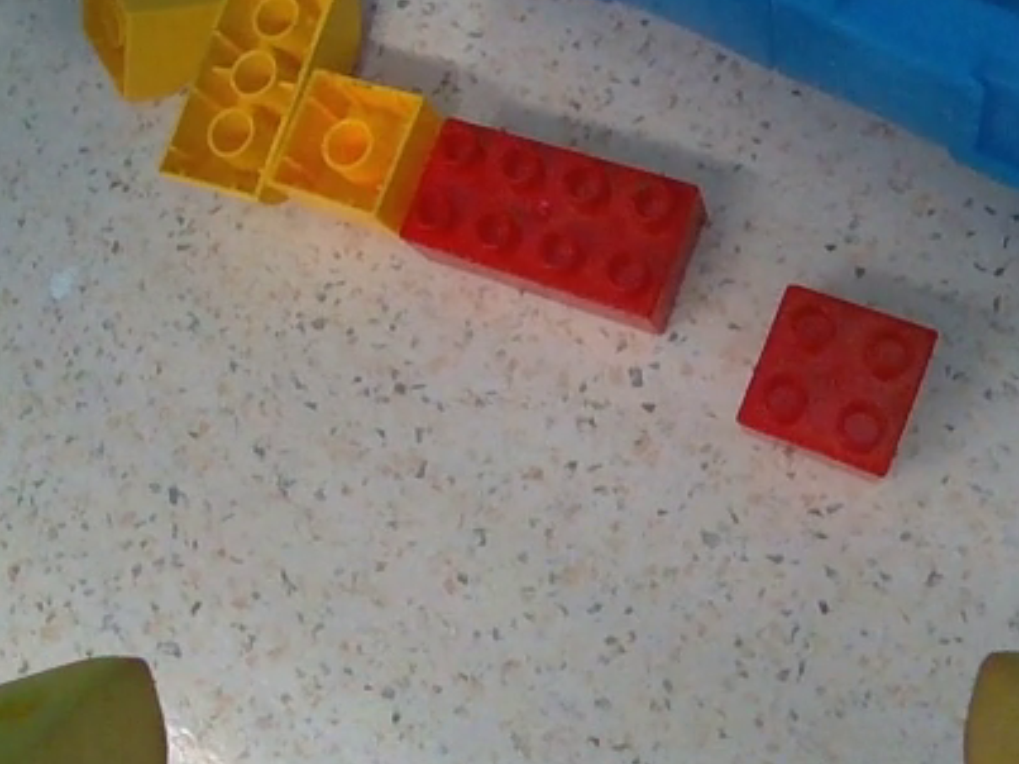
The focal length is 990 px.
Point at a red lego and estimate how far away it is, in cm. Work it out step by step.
Position in the image: (580, 228)
Opposite edges: (423, 176), (685, 262)
Apparent size = √((685 − 423)² + (262 − 176)²) = 276 px
True size ≈ 6.5 cm
Distance = focal length × true size / apparent size = 990 × 6.5 / 276 = 23.3 cm
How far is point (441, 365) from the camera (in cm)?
24.4
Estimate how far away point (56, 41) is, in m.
0.296
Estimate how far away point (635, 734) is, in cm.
21.4
